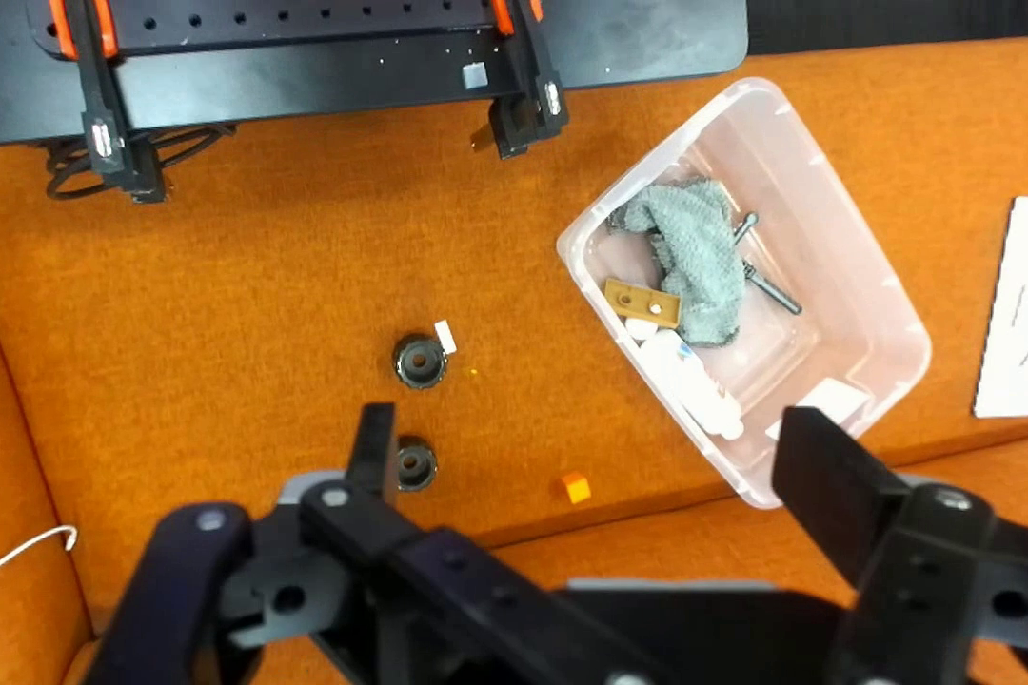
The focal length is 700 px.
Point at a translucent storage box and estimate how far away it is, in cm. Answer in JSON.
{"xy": [839, 358], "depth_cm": 82.2}
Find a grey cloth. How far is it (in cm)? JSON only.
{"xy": [674, 212], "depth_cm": 74.2}
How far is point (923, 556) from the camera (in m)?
0.09
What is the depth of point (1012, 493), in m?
0.85
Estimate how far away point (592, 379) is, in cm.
83.8
